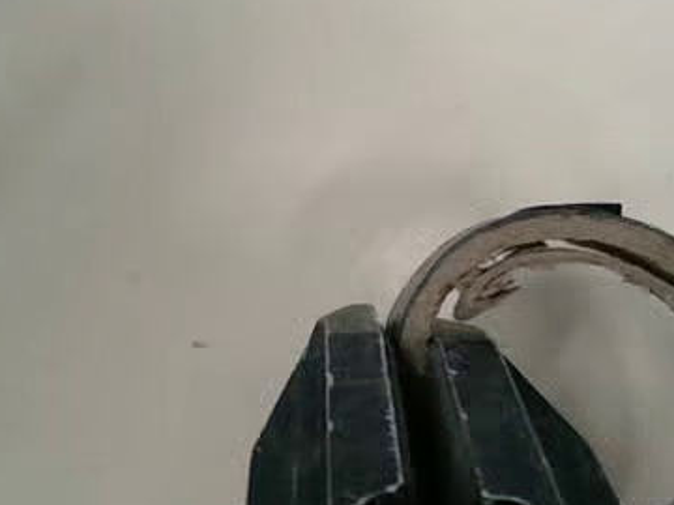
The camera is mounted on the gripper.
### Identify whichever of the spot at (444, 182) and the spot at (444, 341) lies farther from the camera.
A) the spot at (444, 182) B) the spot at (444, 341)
A)

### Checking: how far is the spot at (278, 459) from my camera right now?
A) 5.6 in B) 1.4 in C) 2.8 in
C)

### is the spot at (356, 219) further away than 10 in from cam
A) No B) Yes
A)

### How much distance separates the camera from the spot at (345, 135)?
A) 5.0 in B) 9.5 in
A)

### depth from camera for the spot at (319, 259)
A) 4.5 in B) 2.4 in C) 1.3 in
A)

